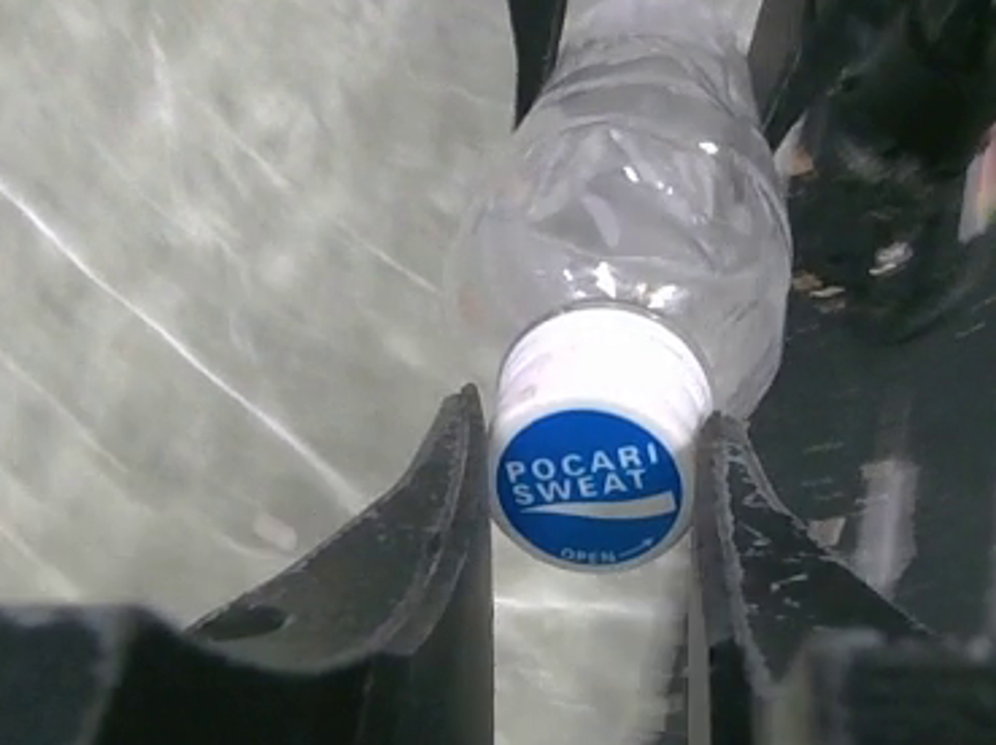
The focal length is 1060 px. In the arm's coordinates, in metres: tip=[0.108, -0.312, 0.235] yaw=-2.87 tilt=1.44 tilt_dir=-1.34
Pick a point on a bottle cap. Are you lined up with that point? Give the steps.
Bottle cap: pixel (592, 476)
Spot straight below the gripper: (615, 431)
Offset right in the image ≈ -0.005 m
Offset up in the image ≈ -0.011 m
Image right, in the arm's axes = (cos(yaw), sin(yaw)) = (cos(-2.87), sin(-2.87)) = (-0.963, -0.268)
Image up, in the arm's axes = (-sin(yaw), cos(yaw)) = (0.268, -0.963)
Move = offset right × image right + offset up × image up = -0.005 × (-0.963, -0.268) + (-0.011) × (0.268, -0.963) = (0.002, 0.012) m
Target = tip + move = (0.108, -0.312) + (0.002, 0.012) = (0.110, -0.300) m
Distance to move = √(0.002² + 0.012²) = 0.012 m
Lined up (within 0.02 m)? 0.012 < 0.02, so yes
